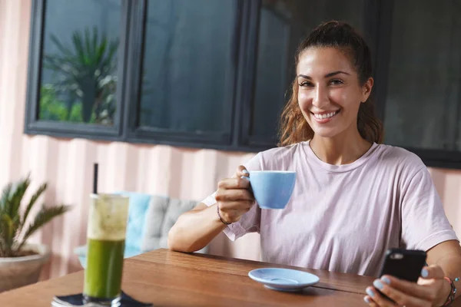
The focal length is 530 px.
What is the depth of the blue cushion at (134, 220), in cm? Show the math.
Opposite edges: (134, 192), (139, 253)
Real size ≈ 36.3 cm
Apparent size = √((139 - 134)² + (253 - 192)²) = 61 px
Depth = focal length · real size / apparent size = 530 · 36.3 / 61 = 315.4 cm
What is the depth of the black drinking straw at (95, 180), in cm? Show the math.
Opposite edges: (96, 162), (95, 193)
Real size ≈ 6.1 cm
Apparent size = √((96 - 95)² + (193 - 162)²) = 31 px
Depth = focal length · real size / apparent size = 530 · 6.1 / 31 = 104.3 cm
